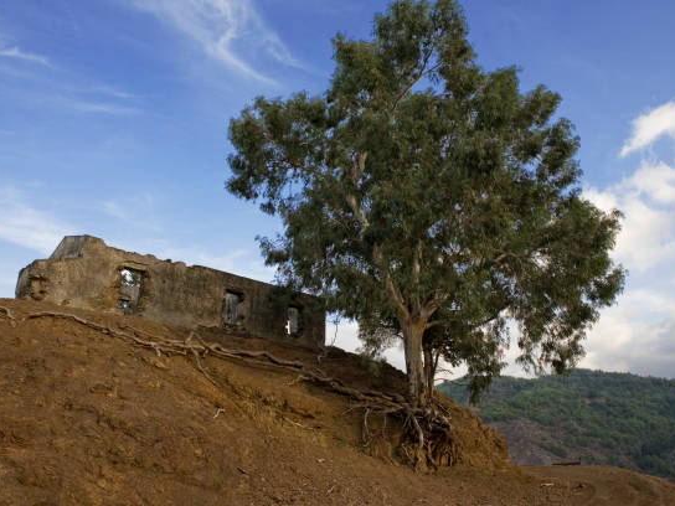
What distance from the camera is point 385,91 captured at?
15514 millimetres

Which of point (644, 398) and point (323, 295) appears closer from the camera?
point (323, 295)

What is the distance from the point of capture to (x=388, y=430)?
12412 mm

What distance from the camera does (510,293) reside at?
14.2 m

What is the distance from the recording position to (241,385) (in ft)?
35.9

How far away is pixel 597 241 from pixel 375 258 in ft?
17.4

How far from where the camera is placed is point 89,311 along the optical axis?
37.8 ft

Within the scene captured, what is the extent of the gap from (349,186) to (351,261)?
197 cm

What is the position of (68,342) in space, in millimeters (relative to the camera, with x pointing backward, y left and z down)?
(-9504, 4622, 1548)

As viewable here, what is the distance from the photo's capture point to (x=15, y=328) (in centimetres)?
944

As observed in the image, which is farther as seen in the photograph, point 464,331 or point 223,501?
point 464,331

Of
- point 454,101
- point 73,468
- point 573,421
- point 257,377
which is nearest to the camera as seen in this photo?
point 73,468

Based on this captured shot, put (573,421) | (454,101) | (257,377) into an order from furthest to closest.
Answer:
(573,421)
(454,101)
(257,377)

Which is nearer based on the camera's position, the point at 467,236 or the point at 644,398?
the point at 467,236

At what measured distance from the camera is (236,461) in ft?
27.4

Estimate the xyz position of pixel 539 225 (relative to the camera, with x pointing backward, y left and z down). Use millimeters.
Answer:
(-12614, -4590, -636)

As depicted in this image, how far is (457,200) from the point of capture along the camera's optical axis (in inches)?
477

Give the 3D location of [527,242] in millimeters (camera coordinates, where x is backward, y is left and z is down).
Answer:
(-13372, -4597, -255)

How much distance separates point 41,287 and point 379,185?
25.2 ft

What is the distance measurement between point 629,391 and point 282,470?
80.5 meters

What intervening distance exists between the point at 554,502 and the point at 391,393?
13.6 feet

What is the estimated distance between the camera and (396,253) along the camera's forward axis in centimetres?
1234

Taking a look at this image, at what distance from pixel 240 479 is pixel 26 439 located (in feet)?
9.49
